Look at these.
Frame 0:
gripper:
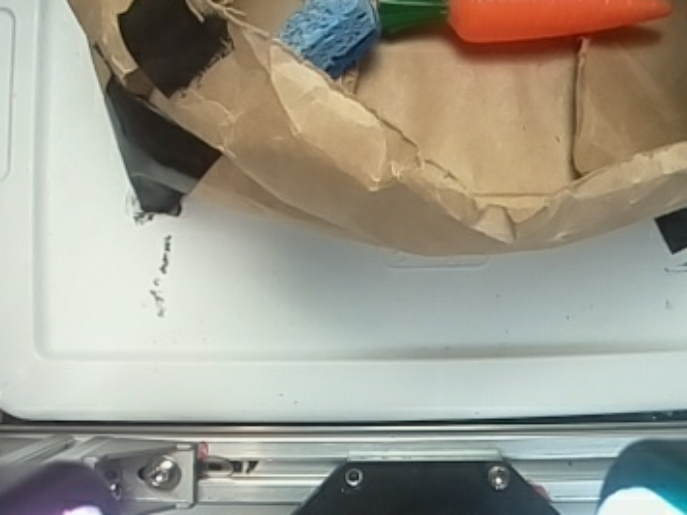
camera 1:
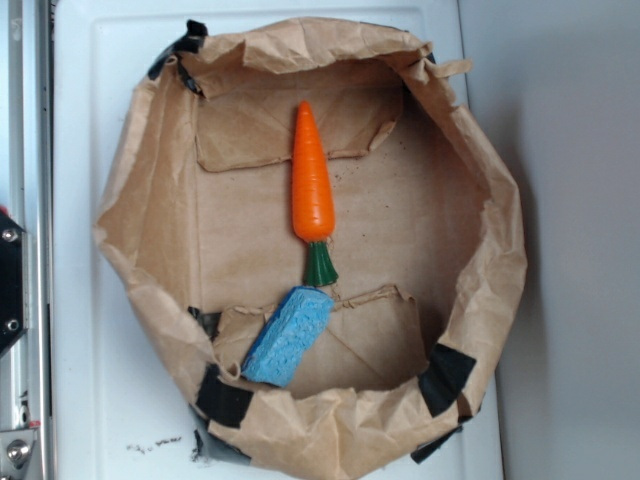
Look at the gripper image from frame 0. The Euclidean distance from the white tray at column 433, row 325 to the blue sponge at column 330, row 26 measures 0.131 m.
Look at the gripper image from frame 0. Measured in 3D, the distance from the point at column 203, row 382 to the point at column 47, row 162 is 0.123 m.
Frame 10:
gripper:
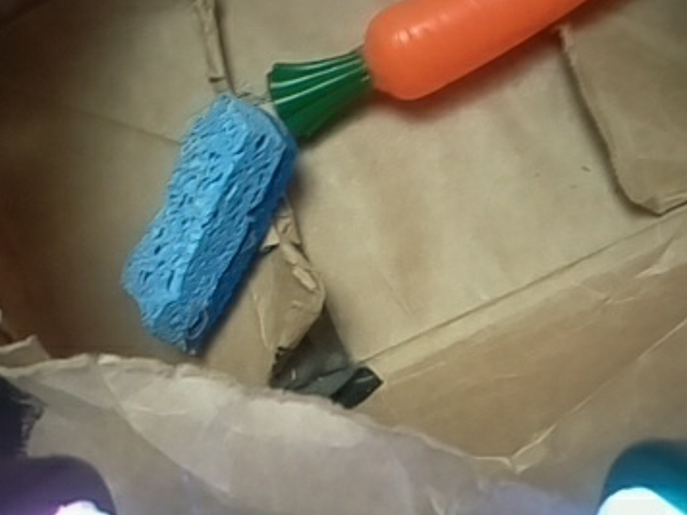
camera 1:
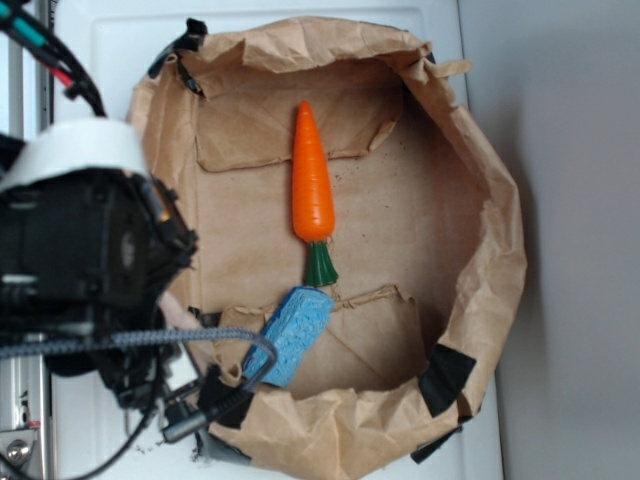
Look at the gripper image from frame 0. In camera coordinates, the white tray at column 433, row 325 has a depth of 0.278 m.
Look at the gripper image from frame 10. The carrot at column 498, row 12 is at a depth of 0.185 m.
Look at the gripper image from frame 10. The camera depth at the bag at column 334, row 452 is 0.080 m.
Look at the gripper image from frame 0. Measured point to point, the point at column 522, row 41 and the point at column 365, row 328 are 0.147 m apart.
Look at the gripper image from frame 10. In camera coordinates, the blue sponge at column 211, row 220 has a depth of 0.173 m.
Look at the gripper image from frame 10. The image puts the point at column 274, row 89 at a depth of 0.193 m.
